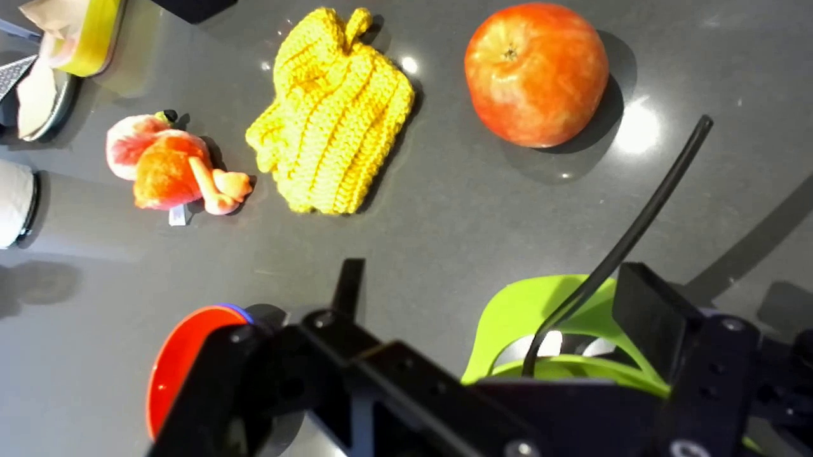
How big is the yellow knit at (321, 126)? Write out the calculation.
Real size ≈ 16.5 cm
Opposite edges: (284, 199), (363, 44)
Size in pixels = √((363 - 284)² + (199 - 44)²) = 174 px
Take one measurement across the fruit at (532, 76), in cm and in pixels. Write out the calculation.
Real size ≈ 8.6 cm
Opposite edges: (469, 92), (607, 58)
Size in pixels = √((607 - 469)² + (92 - 58)²) = 142 px
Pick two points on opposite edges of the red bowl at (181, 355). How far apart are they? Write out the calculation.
Real size ≈ 11.6 cm
Opposite edges: (146, 405), (229, 304)
Size in pixels = √((229 - 146)² + (405 - 304)²) = 131 px
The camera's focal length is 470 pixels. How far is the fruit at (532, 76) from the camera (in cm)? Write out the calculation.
Depth = focal length × real size / size in pixels = 470 × 8.6 / 142 = 28.5 cm
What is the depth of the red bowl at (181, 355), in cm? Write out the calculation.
Depth = focal length × real size / size in pixels = 470 × 11.6 / 131 = 41.6 cm
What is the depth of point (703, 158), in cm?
28.4
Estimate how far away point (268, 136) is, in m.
0.45
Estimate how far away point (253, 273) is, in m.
0.49
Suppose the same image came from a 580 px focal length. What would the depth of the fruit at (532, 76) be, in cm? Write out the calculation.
Depth = focal length × real size / size in pixels = 580 × 8.6 / 142 = 35.1 cm
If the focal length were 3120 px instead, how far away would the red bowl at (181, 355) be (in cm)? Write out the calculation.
Depth = focal length × real size / size in pixels = 3120 × 11.6 / 131 = 276.3 cm
